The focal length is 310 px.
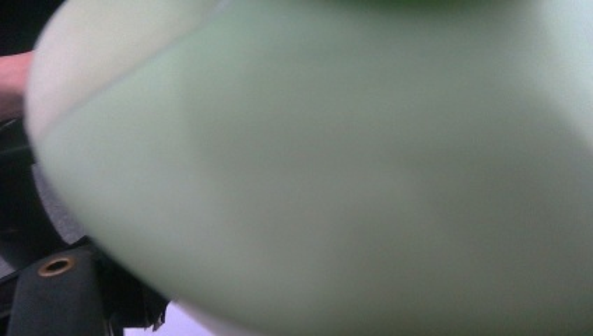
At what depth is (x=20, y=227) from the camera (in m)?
0.343

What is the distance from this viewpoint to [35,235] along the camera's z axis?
1.178ft

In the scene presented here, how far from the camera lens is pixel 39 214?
0.350 meters

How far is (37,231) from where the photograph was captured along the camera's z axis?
1.171ft

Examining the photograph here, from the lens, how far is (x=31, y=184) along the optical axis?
32.3 cm
